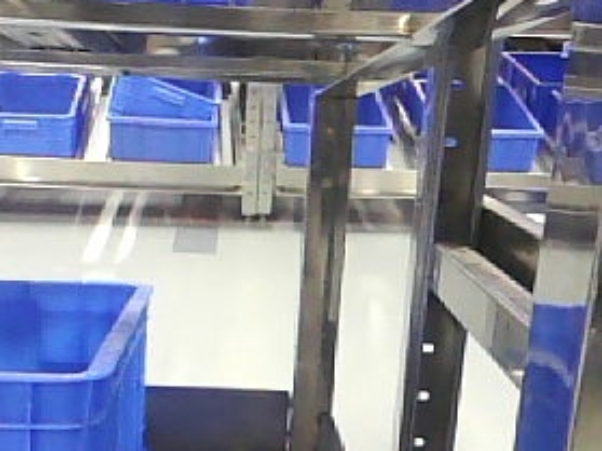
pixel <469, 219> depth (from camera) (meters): 0.905
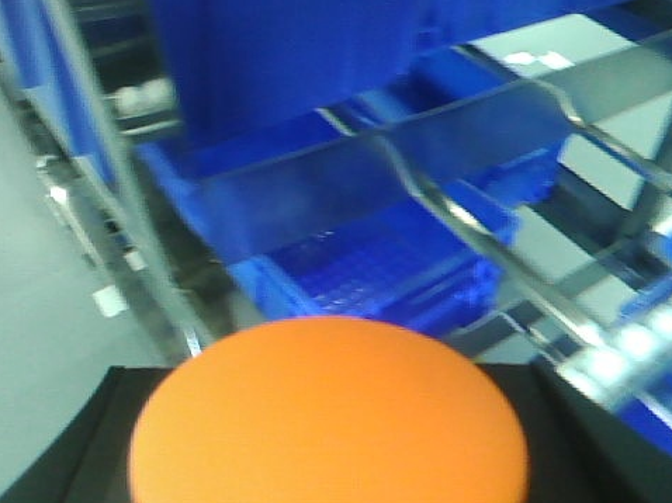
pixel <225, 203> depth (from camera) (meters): 0.477
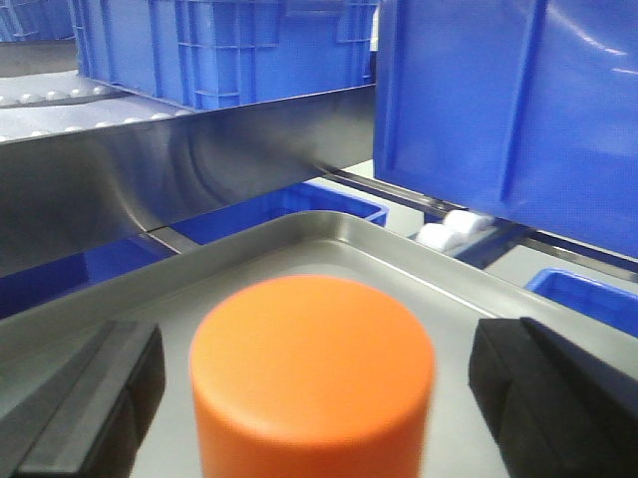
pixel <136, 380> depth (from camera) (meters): 0.090
